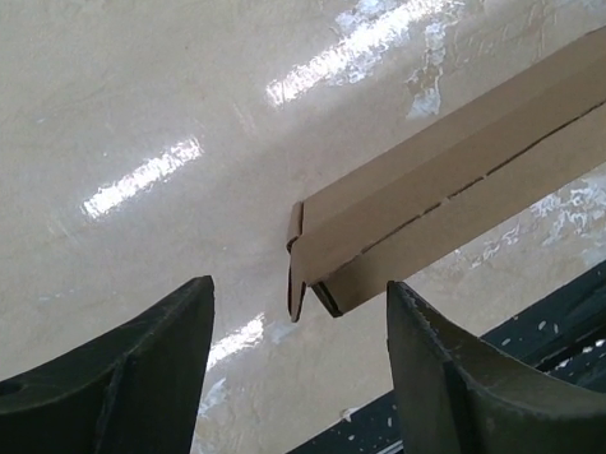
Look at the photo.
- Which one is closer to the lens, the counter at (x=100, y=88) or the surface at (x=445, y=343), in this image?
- the surface at (x=445, y=343)
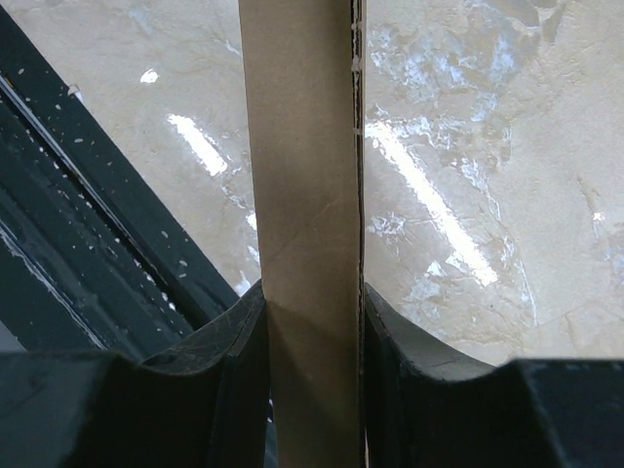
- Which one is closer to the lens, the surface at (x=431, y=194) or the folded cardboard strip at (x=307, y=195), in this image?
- the folded cardboard strip at (x=307, y=195)
